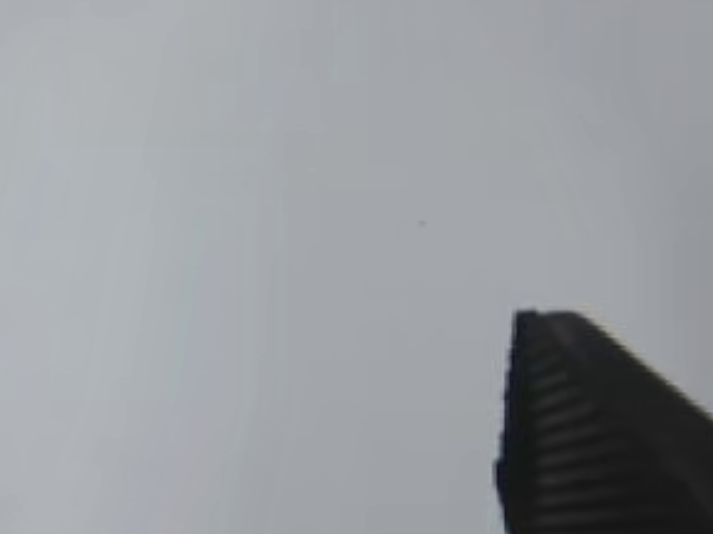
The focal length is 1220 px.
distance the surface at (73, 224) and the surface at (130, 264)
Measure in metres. 0.024
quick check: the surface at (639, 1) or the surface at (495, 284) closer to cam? surface at (495, 284)
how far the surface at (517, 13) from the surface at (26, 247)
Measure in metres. 0.216
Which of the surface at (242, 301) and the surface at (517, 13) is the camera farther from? surface at (517, 13)
